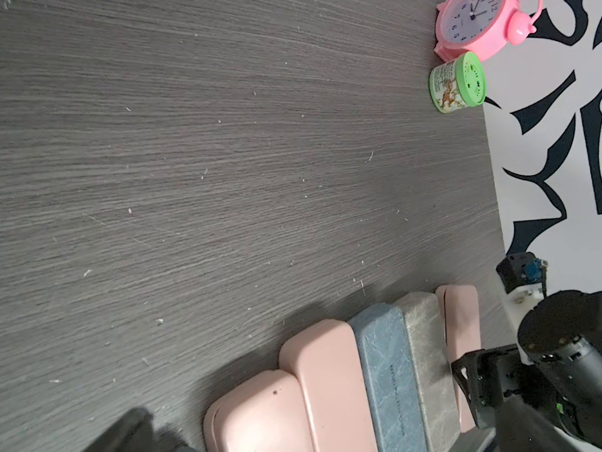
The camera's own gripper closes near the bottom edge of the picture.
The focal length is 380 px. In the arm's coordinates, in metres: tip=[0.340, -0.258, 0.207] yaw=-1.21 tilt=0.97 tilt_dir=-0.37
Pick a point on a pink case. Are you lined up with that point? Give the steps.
Pink case: pixel (320, 357)
Going straight down, the gripper lands at: (105, 352)
Gap right in the picture ≈ 0.151 m
Gap up in the picture ≈ -0.015 m
Picture right, in the arm's axes = (cos(yaw), sin(yaw)) = (cos(-1.21), sin(-1.21)) = (0.353, -0.936)
Picture up, in the arm's axes = (-sin(yaw), cos(yaw)) = (0.936, 0.353)
Move = gap right * picture right + gap up * picture up = 0.151 * (0.353, -0.936) + (-0.015) * (0.936, 0.353) = (0.039, -0.147) m
Target = tip + move = (0.340, -0.258) + (0.039, -0.147) = (0.379, -0.405) m
Distance to move = sqrt(0.039^2 + (-0.147)^2) = 0.152 m
Lined up (within 0.02 m)? 0.152 >= 0.02, so no
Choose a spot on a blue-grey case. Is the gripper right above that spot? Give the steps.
Blue-grey case: pixel (377, 326)
Going straight down, the gripper lands at: (105, 352)
Gap right in the picture ≈ 0.221 m
Gap up in the picture ≈ 0.004 m
Picture right, in the arm's axes = (cos(yaw), sin(yaw)) = (cos(-1.21), sin(-1.21)) = (0.353, -0.936)
Picture up, in the arm's axes = (-sin(yaw), cos(yaw)) = (0.936, 0.353)
Move = gap right * picture right + gap up * picture up = 0.221 * (0.353, -0.936) + 0.004 * (0.936, 0.353) = (0.082, -0.205) m
Target = tip + move = (0.340, -0.258) + (0.082, -0.205) = (0.422, -0.463) m
Distance to move = sqrt(0.082^2 + (-0.205)^2) = 0.221 m
Lined up (within 0.02 m)? 0.221 >= 0.02, so no
